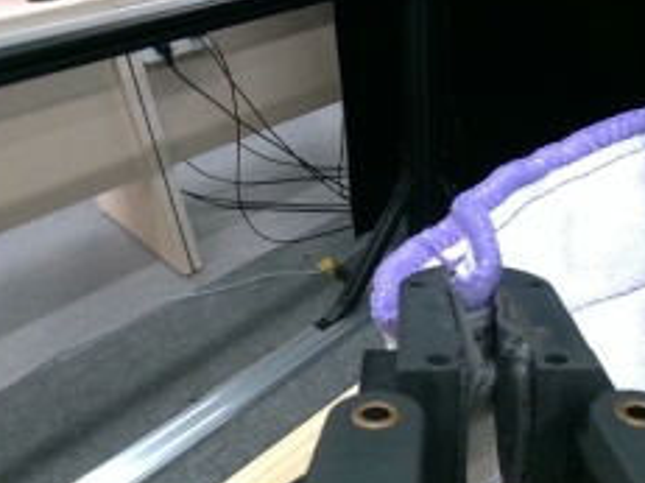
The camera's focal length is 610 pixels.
### Checking: how far is the surface at (118, 26) from the cloth at (612, 286)? A rough figure will do. Write numbers in words.
Ninety-two centimetres.

### checking depth order, the surface at (185, 450) or the cloth at (612, 286) nearer the camera?
The cloth at (612, 286).

### Which one is closer up, the surface at (85, 386) or the surface at (255, 157)?
The surface at (85, 386).

### What's the as-the-crow-flies distance from the surface at (261, 302) to the surface at (185, 450)? A rough figure will do. Write numbers in words.
Forty-six centimetres.

### Depth order question: does the surface at (261, 302) come after the surface at (635, 342) going away from the camera? Answer yes or no.
Yes.

### From this vantage point, how far off is the surface at (118, 26)? A rough figure will do. Write numbers in words.
Ninety-three centimetres.

